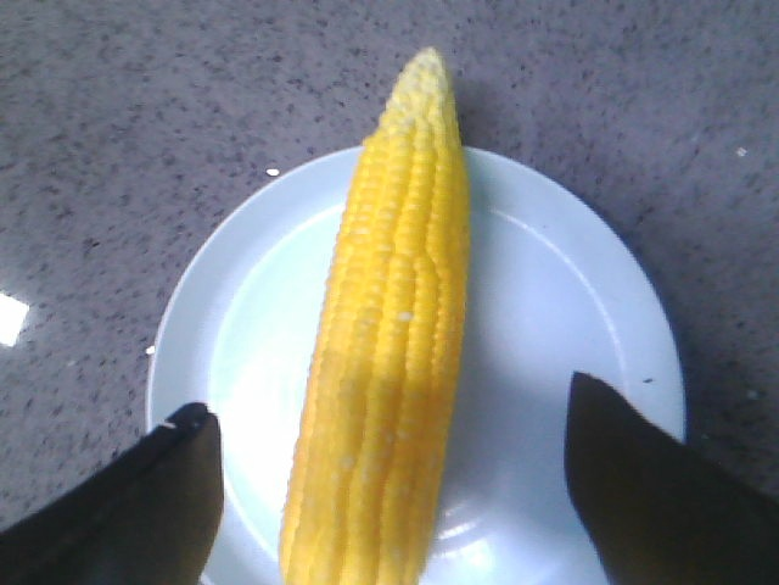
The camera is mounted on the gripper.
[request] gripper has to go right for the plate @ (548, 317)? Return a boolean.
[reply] True
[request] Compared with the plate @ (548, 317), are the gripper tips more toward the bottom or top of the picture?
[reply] The gripper tips are nearer the bottom of the picture than the plate @ (548, 317).
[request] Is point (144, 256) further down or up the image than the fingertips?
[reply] In the image, point (144, 256) appears further up.
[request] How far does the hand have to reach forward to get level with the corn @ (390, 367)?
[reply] 5.6 centimetres along the approach axis.
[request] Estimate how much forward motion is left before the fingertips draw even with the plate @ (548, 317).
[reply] The plate @ (548, 317) is 9.8 centimetres ahead.
